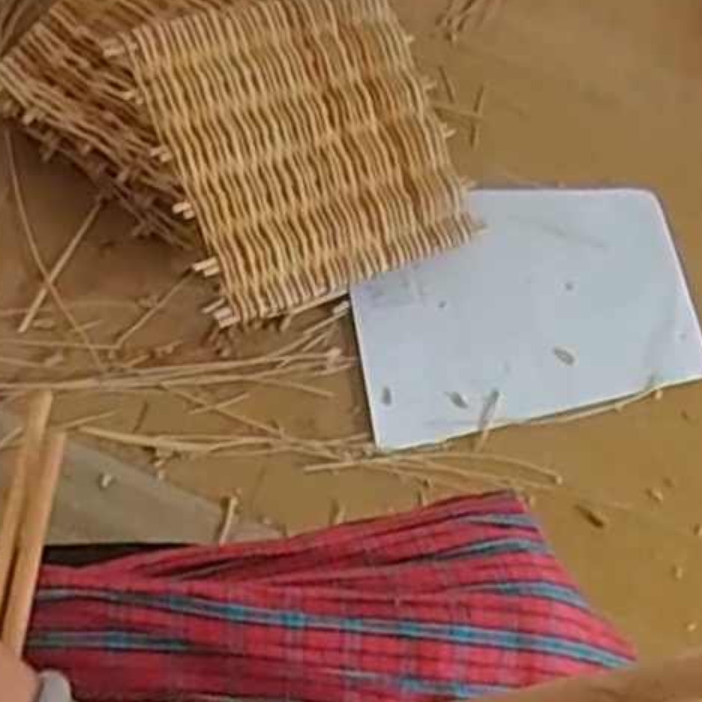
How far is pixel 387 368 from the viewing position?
973mm

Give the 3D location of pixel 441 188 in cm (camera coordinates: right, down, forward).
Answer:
(8.7, -15.7, 102.7)

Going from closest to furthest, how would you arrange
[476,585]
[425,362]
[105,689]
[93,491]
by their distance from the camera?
[105,689] < [476,585] < [93,491] < [425,362]

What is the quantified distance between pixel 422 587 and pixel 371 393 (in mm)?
466

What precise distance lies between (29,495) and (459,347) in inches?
22.89

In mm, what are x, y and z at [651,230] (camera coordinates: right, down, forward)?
(296, -121, 1075)

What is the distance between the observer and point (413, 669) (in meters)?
0.482

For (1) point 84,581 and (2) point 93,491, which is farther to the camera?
(2) point 93,491

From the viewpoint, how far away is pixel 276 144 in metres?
0.943

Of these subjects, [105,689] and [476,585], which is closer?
[105,689]

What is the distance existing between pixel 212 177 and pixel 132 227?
122 mm

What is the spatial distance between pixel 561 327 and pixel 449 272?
0.385ft

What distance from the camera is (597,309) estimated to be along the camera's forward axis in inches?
40.92

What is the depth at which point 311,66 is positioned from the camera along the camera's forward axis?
0.971 m

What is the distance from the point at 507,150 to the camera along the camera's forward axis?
1119 millimetres

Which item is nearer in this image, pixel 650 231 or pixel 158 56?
pixel 158 56

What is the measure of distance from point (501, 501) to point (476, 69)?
0.717 m

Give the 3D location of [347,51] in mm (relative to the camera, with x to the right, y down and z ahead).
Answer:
(-3, -282, 992)

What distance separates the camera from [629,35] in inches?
47.32

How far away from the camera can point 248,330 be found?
967 mm

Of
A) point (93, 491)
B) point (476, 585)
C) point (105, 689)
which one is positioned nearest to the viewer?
point (105, 689)

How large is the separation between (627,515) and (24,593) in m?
0.633

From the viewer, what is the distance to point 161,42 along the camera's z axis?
893 mm
